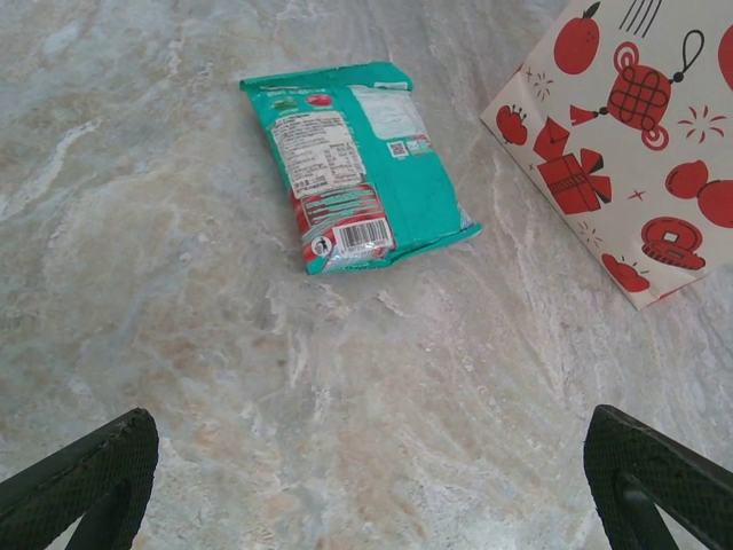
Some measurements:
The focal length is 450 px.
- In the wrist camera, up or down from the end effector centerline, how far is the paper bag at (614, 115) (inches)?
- Shift 1.4 in up to line up.
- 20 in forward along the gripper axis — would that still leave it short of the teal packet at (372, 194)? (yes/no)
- no
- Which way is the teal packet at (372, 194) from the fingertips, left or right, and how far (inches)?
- Maybe 0.1 in right.
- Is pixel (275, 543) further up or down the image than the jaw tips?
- Pixel (275, 543) is further down in the image.
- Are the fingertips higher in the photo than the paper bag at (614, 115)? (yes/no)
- No.
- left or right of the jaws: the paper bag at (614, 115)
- The paper bag at (614, 115)? right.
